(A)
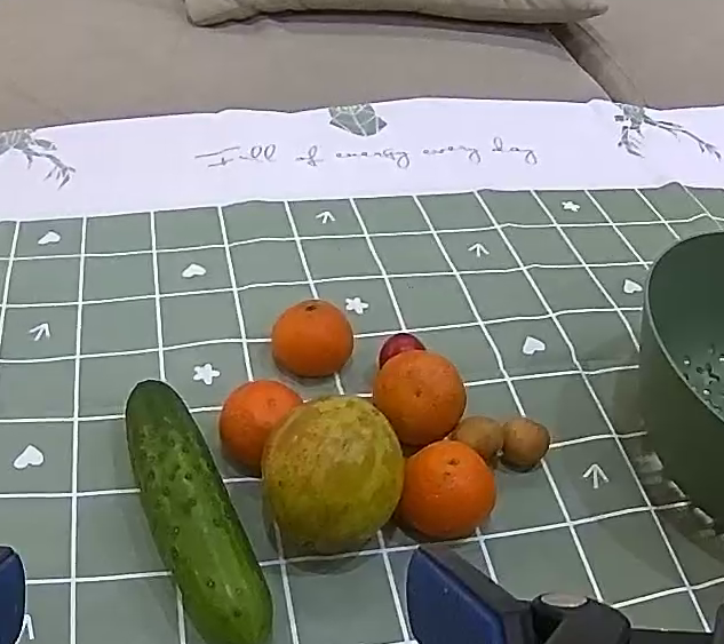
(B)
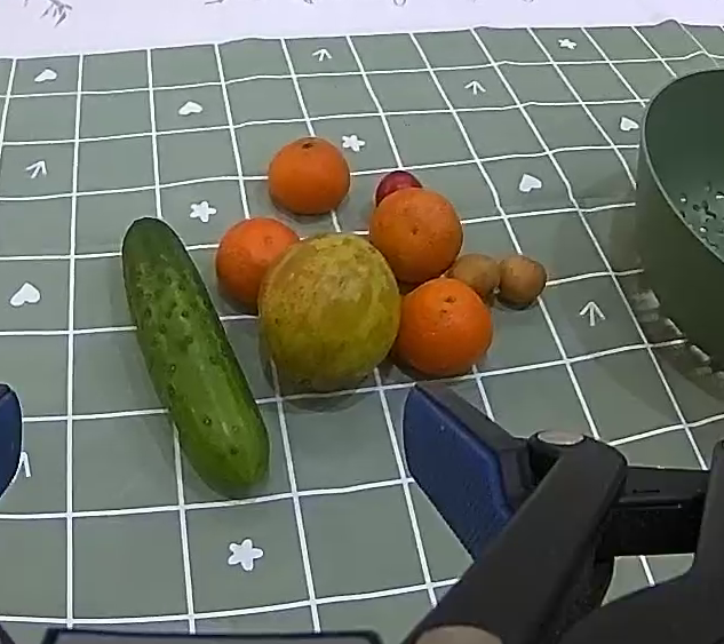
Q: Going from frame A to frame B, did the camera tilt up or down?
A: Down
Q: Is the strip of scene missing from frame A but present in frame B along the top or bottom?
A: Bottom
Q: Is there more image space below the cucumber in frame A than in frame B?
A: No
